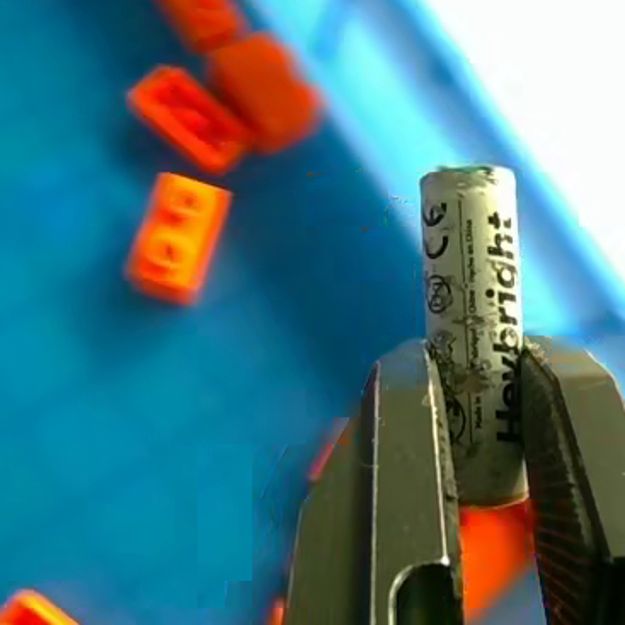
(1) Would the silver-grey battery @ [467, 201] be in the half of this photo touching the neighbouring image if the neighbour went on the right?
Solution: Yes.
(2) If the silver-grey battery @ [467, 201] were pushed to the left in the image, would it end up nearer the photo's centre?
Solution: Yes.
(3) A crop window starts centred on the image; to bring it closer to the orange brick @ [183, 223], should it slide right or left?
Solution: Left.
